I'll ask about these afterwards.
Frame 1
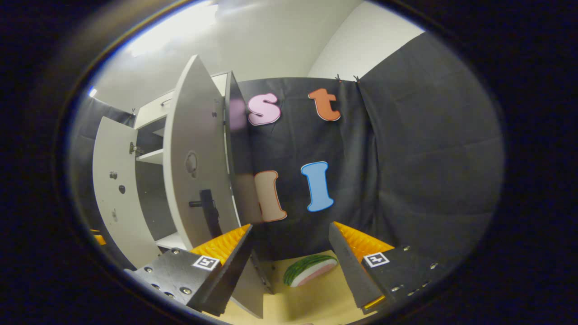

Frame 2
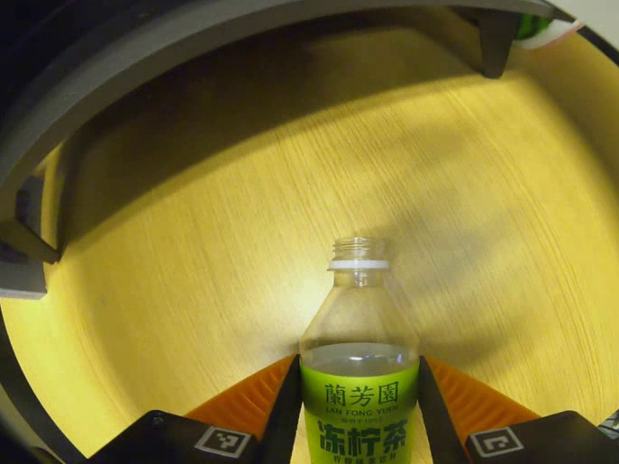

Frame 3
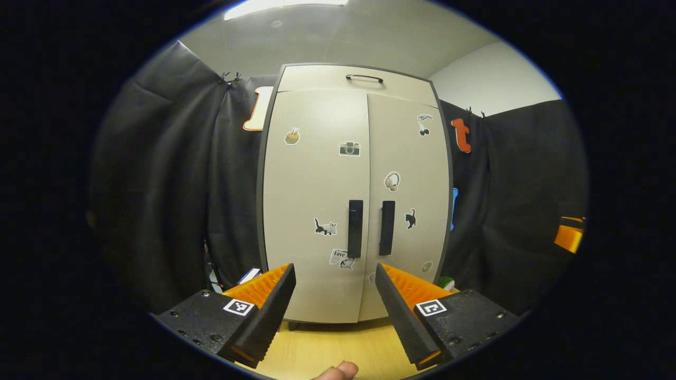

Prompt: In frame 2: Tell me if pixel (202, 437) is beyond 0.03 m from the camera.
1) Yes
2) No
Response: 1

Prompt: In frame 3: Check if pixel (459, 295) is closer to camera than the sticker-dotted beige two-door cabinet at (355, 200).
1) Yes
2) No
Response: 1

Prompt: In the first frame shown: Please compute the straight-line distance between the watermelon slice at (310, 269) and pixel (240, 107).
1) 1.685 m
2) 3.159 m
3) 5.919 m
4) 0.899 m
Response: 4

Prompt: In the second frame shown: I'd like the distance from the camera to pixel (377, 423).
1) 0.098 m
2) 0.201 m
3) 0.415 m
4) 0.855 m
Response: 1

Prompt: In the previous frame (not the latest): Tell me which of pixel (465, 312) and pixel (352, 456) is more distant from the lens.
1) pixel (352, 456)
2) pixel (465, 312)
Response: 2

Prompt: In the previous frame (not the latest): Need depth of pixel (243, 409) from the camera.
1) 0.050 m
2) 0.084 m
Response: 2

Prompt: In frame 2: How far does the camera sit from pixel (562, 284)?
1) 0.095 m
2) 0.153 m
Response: 2

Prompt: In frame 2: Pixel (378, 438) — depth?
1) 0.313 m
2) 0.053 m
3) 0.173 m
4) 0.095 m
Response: 4

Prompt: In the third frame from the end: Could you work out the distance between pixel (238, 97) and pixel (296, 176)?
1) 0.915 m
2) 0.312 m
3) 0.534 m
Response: 3

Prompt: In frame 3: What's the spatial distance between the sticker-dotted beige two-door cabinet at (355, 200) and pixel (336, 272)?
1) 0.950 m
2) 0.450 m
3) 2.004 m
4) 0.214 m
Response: 4

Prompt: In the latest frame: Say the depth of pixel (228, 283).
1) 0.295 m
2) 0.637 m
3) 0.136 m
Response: 2

